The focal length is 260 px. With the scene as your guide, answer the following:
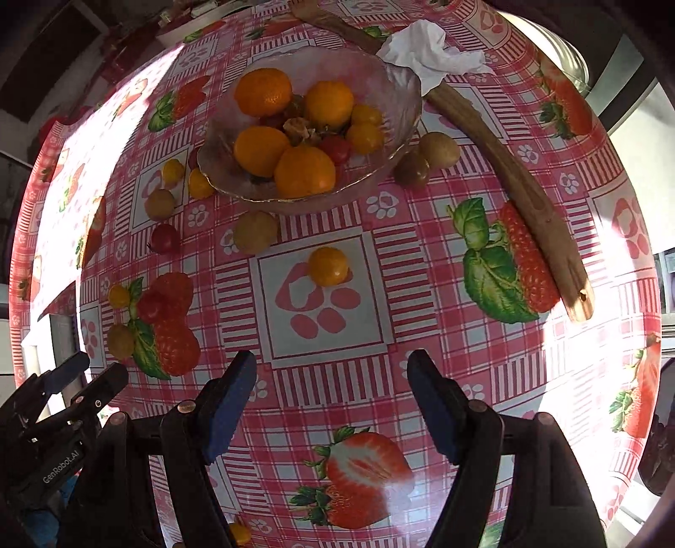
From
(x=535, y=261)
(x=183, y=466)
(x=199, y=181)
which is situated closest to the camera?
(x=183, y=466)

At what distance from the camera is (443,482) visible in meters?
0.119

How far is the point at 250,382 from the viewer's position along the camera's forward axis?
0.102 meters

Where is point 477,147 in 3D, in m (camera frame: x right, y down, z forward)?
(0.103, -0.099, 0.142)

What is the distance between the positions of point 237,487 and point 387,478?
4.21 inches

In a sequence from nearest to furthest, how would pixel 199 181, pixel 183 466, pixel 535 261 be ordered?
pixel 183 466 → pixel 535 261 → pixel 199 181

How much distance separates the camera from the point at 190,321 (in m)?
0.158

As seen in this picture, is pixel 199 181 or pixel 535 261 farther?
pixel 199 181

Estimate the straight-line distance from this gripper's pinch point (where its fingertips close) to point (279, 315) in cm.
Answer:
4.2

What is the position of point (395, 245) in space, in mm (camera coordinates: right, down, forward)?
(36, -24, 143)

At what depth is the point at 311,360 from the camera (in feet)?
0.469

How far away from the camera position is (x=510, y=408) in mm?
120

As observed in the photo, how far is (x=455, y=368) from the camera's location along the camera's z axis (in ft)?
0.424

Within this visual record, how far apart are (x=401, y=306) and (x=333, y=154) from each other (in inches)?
3.72

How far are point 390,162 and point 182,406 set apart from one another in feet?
0.419

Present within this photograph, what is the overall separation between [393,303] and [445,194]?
0.250 feet

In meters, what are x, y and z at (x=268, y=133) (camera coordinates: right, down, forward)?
(-0.036, -0.090, 0.129)

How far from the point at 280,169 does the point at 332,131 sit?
0.157 feet

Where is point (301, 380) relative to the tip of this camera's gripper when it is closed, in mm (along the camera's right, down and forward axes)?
(-18, 17, 13)

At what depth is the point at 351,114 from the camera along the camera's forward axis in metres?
0.139

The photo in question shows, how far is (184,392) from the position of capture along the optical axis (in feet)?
0.501

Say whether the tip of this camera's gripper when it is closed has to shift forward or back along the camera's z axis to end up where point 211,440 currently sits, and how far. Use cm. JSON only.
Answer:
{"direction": "back", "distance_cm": 6.6}

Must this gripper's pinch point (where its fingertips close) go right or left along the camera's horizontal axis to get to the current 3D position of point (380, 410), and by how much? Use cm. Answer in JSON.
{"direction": "right", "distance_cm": 2.7}

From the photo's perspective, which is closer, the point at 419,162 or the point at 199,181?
the point at 419,162

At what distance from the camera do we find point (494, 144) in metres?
0.132

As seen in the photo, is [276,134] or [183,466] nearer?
[183,466]

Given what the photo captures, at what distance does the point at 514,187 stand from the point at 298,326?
0.536 ft
